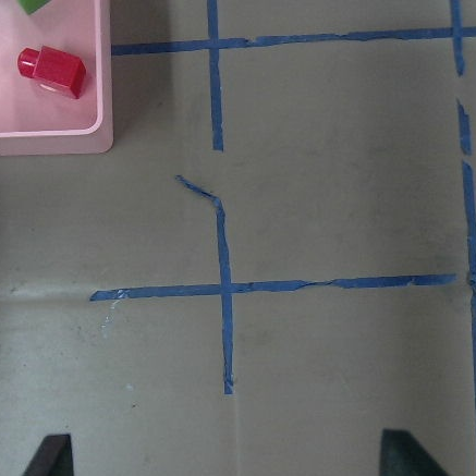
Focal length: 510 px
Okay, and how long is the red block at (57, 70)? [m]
Probably 0.062m.
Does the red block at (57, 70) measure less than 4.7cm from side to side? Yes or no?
yes
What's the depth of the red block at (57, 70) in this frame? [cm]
About 46.1cm from the camera.
